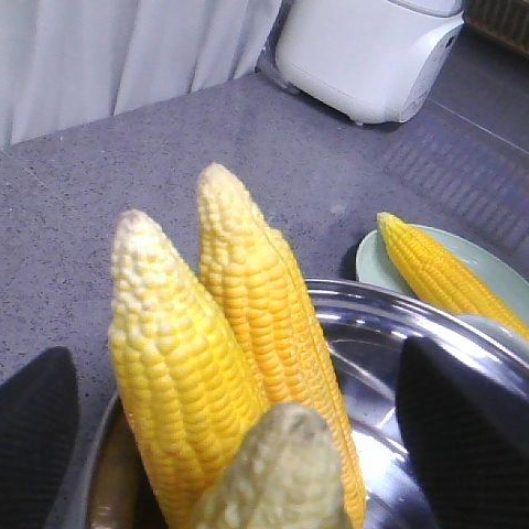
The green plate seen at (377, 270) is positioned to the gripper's right.
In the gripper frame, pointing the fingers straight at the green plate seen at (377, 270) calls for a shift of 14.0 centimeters to the right and 14.3 centimeters down.
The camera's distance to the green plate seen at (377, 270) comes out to 51.5 centimeters.
